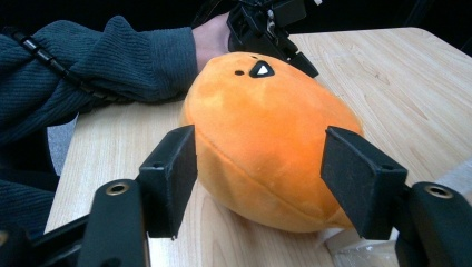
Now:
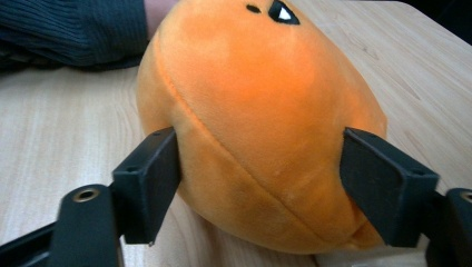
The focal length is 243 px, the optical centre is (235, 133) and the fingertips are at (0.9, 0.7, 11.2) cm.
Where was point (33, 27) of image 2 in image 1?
[124, 78]
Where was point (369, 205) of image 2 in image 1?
[347, 200]
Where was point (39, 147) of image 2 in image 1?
[125, 161]
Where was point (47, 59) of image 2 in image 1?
[126, 97]
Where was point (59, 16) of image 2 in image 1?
[139, 69]
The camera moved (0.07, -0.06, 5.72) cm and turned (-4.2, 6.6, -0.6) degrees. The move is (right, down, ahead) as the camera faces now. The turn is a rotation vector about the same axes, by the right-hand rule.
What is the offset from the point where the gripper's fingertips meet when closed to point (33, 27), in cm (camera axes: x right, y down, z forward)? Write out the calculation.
Match in image 1: (124, 78)
Lens distortion: small
With the camera's turn undone = (124, 78) rotated by (4.2, -6.6, 0.6) degrees = (86, 53)
Shift in x = 86 − 33 = 53 px
Pixels from centre = 86 − 235 = -149 px
Depth = (focal length × move right − pixels from centre × move ahead) / shift = (243 × 0.07 − (-149) × 5.72) / 53 = (17.01 − (-852.28)) / 53 = 869.29 / 53 = 16.4 cm
Right of the camera = (x − centre x) × depth / focal length = (33 − 235) × 16.4 / 243 = -13.6 cm
Down from the camera = (y − centre y) × depth / focal length = (27 − 133) × 16.4 / 243 = -7.2 cm
From the fingertips = (right, down, depth) − fingertips = (-13.6, -7.2, 16.4) − (0.9, 0.7, 11.2) = (-14.5, -7.9, 5.2) cm
Would the fingertips close on that exact spot? no
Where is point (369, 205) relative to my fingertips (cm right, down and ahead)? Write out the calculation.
Match in image 1: (347, 200)
Lens distortion: small
With the camera's turn undone = (347, 200) rotated by (4.2, -6.6, 0.6) degrees = (313, 180)
Shift in x = 313 − 369 = -56 px
Pixels from centre = 313 − 235 = 78 px
Depth = (focal length × move right − pixels from centre × move ahead) / shift = (243 × 0.07 − 78 × 5.72) / (-56) = (17.01 − 446.16) / (-56) = -429.15 / (-56) = 7.7 cm
Right of the camera = (x − centre x) × depth / focal length = (369 − 235) × 7.7 / 243 = 4.2 cm
Down from the camera = (y − centre y) × depth / focal length = (205 − 133) × 7.7 / 243 = 2.3 cm
From the fingertips = (right, down, depth) − fingertips = (4.2, 2.3, 7.7) − (0.9, 0.7, 11.2) = (3.3, 1.6, -3.5) cm
Would the fingertips close on that exact spot? maybe
